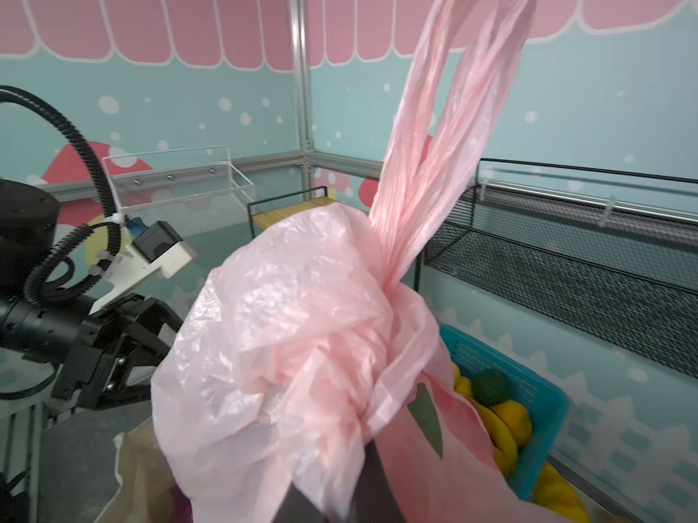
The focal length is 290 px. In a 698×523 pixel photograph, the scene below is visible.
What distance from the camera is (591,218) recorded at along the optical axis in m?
0.41

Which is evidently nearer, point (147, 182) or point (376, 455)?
point (376, 455)

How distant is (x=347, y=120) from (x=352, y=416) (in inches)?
30.04

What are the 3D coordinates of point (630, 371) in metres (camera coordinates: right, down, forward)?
(0.429, 0.157, 0.469)

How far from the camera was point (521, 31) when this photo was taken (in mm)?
79

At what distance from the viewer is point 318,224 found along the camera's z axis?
93 millimetres

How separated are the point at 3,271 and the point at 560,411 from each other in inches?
28.36

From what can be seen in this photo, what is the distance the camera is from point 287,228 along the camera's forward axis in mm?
97

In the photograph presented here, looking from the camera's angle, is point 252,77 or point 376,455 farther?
point 252,77

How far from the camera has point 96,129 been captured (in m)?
0.55

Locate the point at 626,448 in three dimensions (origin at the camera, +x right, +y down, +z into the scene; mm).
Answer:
(452, 285, 504)

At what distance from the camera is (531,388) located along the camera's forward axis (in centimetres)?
57.3

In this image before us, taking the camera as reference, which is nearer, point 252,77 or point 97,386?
point 97,386

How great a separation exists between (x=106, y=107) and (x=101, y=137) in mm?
55

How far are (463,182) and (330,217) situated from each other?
41mm

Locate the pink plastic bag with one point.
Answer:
(291, 339)

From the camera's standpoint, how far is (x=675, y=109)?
0.36 metres

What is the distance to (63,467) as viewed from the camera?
20.54 inches
